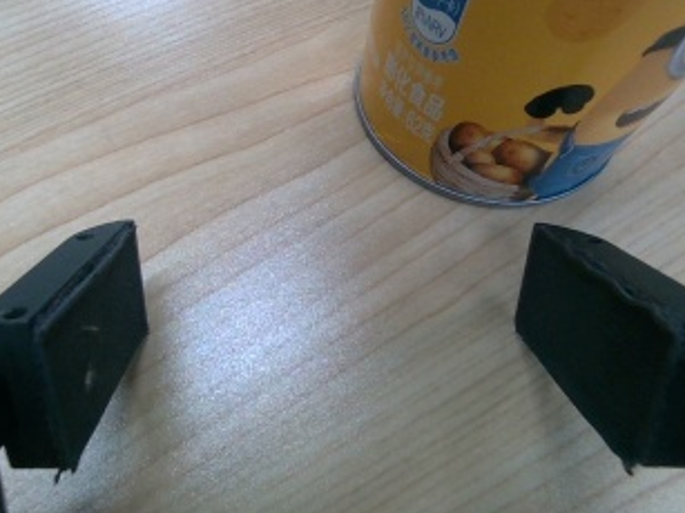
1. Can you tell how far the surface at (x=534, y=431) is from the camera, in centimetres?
Around 9.6 centimetres.
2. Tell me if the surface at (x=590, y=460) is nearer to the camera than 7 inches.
Yes.
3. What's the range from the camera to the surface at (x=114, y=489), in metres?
Around 0.083 metres.
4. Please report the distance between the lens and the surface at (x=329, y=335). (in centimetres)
Around 9.9 centimetres.
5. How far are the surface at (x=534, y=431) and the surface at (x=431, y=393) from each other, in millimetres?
Around 20 millimetres.
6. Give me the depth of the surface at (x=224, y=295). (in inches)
Around 4.0 inches.
